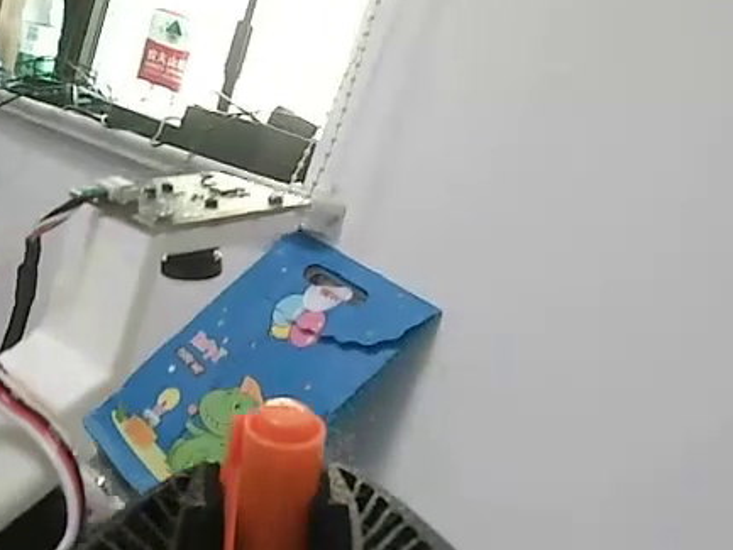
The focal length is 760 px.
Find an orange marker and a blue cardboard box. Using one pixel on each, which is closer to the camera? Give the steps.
Orange marker: at (273, 467), depth ≈ 12.0 cm
Blue cardboard box: at (310, 324), depth ≈ 63.3 cm
Comparison: 12.0 < 63.3
Answer: orange marker
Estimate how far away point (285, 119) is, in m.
0.85
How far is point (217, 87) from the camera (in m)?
1.02
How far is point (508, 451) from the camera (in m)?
0.55
